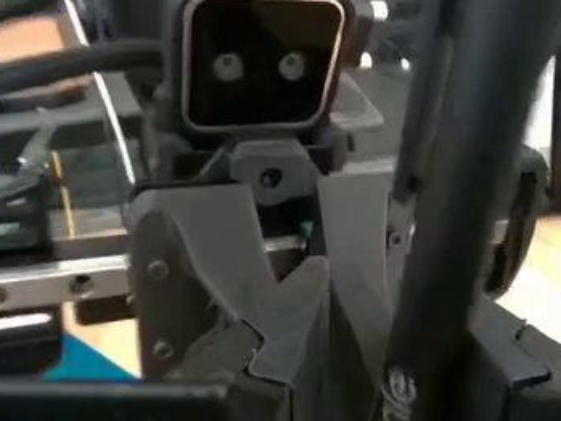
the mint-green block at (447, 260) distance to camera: mint-green block not visible
